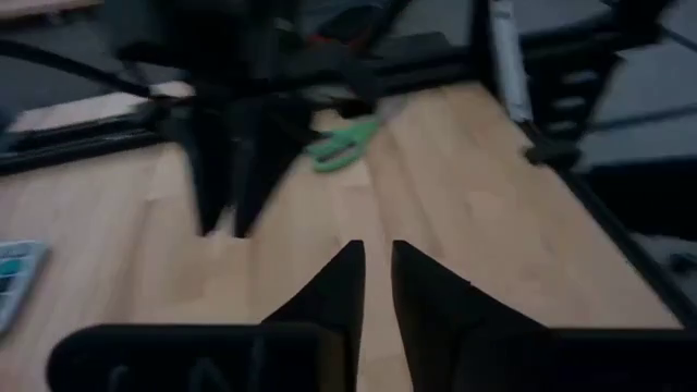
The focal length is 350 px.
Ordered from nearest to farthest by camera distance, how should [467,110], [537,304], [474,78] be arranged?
[537,304]
[467,110]
[474,78]

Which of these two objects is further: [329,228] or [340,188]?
[340,188]

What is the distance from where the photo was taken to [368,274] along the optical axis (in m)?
0.328

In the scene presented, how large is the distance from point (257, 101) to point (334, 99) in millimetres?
43

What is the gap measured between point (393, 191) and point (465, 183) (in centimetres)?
7.9

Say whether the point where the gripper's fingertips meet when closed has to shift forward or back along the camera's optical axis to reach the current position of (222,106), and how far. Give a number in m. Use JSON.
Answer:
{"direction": "forward", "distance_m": 0.114}

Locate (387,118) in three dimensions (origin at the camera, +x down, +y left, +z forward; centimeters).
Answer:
(-11.2, -5.0, 48.6)

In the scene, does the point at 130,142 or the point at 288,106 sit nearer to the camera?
the point at 288,106

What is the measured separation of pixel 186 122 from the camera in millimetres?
223

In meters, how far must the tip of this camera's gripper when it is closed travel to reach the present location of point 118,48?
0.175

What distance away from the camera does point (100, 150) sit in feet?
1.671

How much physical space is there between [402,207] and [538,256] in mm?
137

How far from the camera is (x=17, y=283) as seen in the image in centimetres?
35.5

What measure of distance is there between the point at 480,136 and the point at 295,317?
425mm

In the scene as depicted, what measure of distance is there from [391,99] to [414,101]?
0.110 ft

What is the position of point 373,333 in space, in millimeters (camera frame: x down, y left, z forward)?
(111, -18, 291)

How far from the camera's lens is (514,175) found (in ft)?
1.272

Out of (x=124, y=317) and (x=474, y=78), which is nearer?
(x=124, y=317)

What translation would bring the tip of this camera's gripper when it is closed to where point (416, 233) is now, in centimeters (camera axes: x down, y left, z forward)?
(1.5, -5.5, 24.3)

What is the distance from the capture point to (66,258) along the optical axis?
386 mm

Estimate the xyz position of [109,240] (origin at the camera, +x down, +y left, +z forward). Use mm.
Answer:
(46, 274, 396)

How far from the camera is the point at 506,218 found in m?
0.352

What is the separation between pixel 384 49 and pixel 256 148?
17.75 inches

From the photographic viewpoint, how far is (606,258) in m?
0.310

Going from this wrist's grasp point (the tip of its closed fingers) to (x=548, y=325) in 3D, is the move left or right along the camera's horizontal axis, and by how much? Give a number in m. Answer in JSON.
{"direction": "right", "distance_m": 0.147}

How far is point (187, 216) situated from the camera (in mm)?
406

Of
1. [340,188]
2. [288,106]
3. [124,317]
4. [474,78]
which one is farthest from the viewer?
[474,78]
